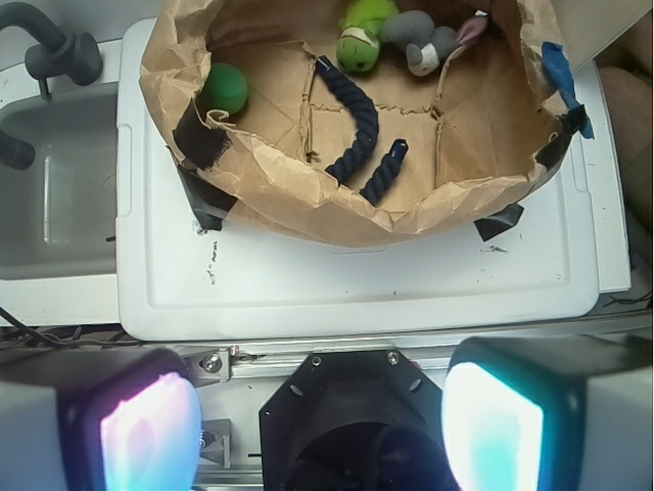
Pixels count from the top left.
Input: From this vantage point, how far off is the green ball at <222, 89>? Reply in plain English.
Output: In camera coordinates, the green ball at <222, 89> has a depth of 24.7 centimeters.
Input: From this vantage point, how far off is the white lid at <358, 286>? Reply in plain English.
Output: In camera coordinates, the white lid at <358, 286> has a depth of 27.9 centimeters.
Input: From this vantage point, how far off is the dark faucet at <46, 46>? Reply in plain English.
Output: In camera coordinates, the dark faucet at <46, 46> has a depth of 27.1 centimeters.
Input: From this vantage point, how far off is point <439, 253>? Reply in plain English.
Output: In camera coordinates, point <439, 253> has a depth of 27.9 centimeters.
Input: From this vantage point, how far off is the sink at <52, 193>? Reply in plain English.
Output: In camera coordinates, the sink at <52, 193> has a depth of 38.1 centimeters.
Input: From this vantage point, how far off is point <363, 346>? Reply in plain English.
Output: In camera coordinates, point <363, 346> has a depth of 27.4 centimeters.
